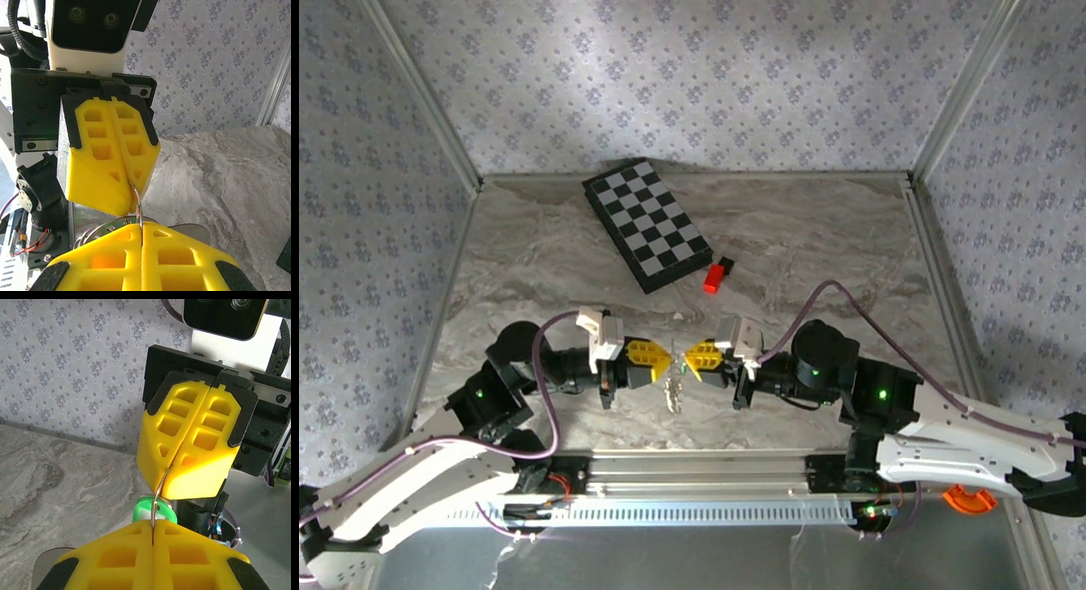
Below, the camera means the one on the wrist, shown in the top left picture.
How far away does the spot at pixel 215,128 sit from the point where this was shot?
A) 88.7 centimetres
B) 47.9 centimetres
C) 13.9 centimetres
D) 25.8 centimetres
A
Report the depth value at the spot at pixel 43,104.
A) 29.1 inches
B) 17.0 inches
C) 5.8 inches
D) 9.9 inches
C
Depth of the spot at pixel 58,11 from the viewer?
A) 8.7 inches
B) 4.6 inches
B
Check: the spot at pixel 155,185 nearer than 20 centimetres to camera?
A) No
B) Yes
A
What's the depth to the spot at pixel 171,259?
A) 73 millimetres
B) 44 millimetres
A
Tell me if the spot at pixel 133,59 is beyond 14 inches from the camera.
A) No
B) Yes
B
